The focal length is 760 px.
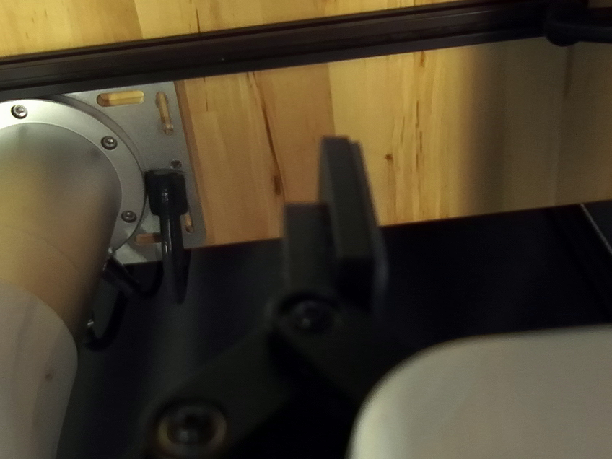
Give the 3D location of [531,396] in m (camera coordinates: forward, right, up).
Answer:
(0.074, 0.021, -0.016)

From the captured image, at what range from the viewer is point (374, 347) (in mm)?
98

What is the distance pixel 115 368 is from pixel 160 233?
0.126 metres

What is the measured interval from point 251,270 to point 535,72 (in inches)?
9.93

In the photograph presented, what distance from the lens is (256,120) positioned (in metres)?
0.470

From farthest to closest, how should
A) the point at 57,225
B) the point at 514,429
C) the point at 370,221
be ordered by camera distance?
the point at 57,225 → the point at 370,221 → the point at 514,429

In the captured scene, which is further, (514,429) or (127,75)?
(127,75)

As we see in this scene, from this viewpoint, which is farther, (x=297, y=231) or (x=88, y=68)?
(x=88, y=68)

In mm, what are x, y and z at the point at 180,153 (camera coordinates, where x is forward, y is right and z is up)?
(478, -79, 48)

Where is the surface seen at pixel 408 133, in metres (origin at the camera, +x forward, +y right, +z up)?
(0.483, 0.064, 0.061)

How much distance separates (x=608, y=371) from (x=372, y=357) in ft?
0.094

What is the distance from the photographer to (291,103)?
0.465m

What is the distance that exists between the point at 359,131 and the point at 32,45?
20.4cm

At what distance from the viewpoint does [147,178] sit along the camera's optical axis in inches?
19.26

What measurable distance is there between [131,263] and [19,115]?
0.128m

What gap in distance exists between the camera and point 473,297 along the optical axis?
616 millimetres

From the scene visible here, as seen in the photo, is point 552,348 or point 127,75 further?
point 127,75

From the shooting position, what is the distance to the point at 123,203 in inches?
18.90

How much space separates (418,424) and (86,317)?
32.6cm

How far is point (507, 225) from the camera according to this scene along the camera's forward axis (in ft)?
2.243

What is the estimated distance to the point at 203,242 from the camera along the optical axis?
52.2 centimetres

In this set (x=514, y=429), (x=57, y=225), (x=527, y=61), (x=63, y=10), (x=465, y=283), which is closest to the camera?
(x=514, y=429)

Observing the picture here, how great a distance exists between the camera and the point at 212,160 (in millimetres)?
486
